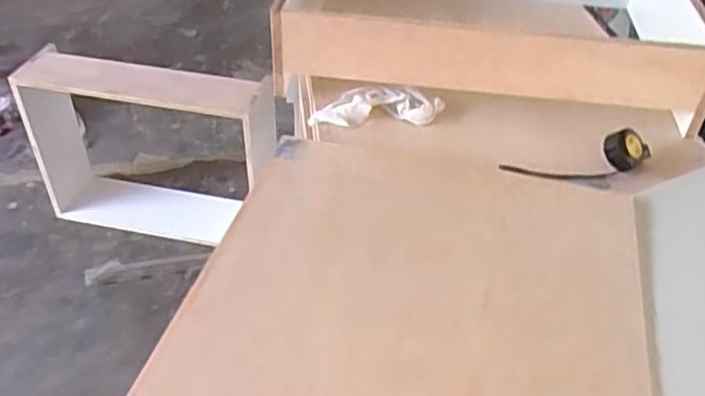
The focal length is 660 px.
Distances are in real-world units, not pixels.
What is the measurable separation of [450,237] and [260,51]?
6.608ft

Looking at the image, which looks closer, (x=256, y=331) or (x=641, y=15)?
(x=256, y=331)

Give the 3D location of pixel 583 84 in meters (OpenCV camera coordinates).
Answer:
(0.343, -0.168, 0.974)

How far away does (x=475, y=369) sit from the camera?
0.66 m

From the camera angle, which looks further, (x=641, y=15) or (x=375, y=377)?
(x=641, y=15)

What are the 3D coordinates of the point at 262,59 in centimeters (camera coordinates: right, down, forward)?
(-36.4, -56.4, 266.8)

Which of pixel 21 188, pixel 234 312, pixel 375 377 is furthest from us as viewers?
pixel 21 188

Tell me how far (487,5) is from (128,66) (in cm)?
97.9

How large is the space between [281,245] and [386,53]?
374 mm

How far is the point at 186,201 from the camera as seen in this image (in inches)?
81.67

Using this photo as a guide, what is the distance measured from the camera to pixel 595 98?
98.6 centimetres

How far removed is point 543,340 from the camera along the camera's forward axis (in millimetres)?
692

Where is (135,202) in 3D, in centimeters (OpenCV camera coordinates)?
(-68.1, 1.5, 206.4)

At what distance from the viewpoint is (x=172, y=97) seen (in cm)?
166.3

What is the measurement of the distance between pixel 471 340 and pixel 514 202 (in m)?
0.26

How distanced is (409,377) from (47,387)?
47.90 inches

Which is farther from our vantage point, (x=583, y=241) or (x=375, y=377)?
(x=583, y=241)

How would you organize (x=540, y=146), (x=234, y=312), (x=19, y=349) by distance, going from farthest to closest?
(x=19, y=349) → (x=540, y=146) → (x=234, y=312)

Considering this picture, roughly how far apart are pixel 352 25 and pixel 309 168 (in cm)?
23.5

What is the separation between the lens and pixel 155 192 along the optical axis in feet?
6.91

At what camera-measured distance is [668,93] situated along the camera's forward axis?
95.9cm

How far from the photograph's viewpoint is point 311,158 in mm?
937

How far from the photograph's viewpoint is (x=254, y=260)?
0.78 meters
